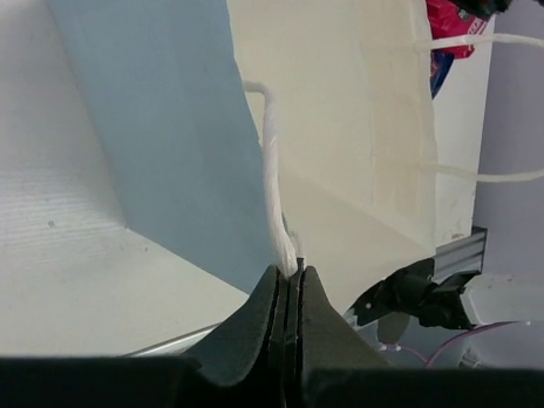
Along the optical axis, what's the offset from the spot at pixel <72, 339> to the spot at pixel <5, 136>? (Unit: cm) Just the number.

-5.9

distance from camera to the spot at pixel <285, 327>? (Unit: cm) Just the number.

9.6

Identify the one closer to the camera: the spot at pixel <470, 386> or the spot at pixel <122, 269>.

spot at pixel <470, 386>

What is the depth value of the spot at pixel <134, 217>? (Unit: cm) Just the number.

40.7

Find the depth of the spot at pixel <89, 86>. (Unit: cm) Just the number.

37.3

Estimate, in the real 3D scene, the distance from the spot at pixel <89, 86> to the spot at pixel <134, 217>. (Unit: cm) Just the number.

11.2

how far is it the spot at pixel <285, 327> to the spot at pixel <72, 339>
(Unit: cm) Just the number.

40.1

